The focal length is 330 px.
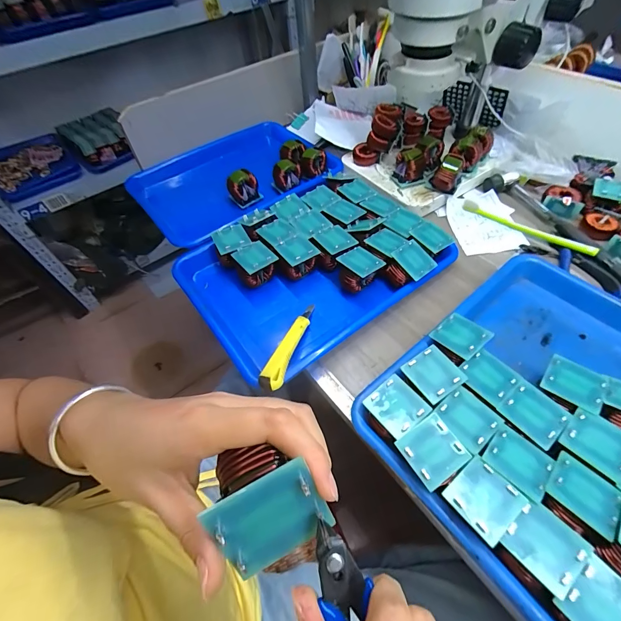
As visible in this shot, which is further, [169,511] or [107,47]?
[107,47]

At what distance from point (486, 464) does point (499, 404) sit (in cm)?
5.9

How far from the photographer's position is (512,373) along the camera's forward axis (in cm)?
31.6

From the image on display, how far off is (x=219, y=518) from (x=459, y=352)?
0.912 feet

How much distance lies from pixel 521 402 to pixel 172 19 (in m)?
1.358

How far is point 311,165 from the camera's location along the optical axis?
585mm

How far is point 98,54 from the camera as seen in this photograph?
3.353ft

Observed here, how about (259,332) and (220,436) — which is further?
(259,332)

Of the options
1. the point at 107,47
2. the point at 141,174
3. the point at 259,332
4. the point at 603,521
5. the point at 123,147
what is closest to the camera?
the point at 603,521

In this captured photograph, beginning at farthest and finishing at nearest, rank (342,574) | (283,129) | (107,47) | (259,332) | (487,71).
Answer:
(107,47) → (283,129) → (487,71) → (259,332) → (342,574)

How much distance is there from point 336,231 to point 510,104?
43.6 centimetres

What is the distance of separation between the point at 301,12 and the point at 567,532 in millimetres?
837

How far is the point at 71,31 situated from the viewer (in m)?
0.977

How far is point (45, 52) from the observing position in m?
0.971

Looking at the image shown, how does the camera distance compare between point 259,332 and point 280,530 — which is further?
point 259,332

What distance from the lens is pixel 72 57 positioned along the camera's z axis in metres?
1.011

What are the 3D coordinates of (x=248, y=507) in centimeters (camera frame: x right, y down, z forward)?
(-2.6, 8.2, 13.8)

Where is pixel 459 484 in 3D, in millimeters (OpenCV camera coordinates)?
(120, 139, 265)

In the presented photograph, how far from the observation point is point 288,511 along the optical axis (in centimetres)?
14.6

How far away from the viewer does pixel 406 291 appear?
1.347 ft

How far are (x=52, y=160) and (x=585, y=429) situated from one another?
164.2 centimetres

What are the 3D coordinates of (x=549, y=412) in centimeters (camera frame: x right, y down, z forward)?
(21.2, 9.0, 29.2)

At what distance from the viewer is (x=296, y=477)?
0.463 feet
